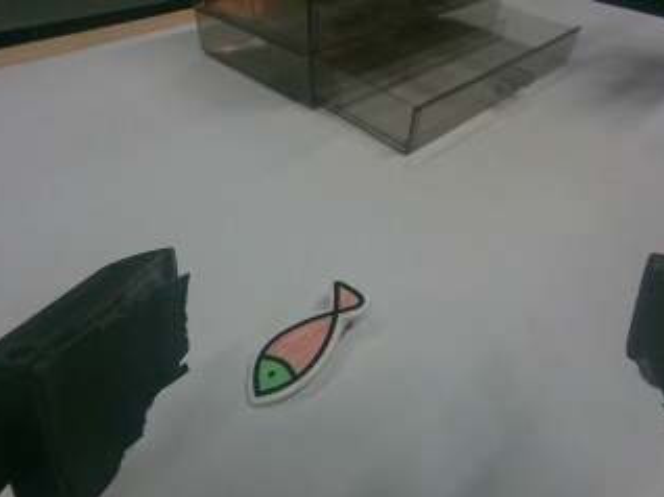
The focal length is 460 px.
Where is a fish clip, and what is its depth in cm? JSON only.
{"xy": [307, 343], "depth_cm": 16.7}
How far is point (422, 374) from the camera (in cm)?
16.9
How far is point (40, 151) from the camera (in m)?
0.257
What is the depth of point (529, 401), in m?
0.163
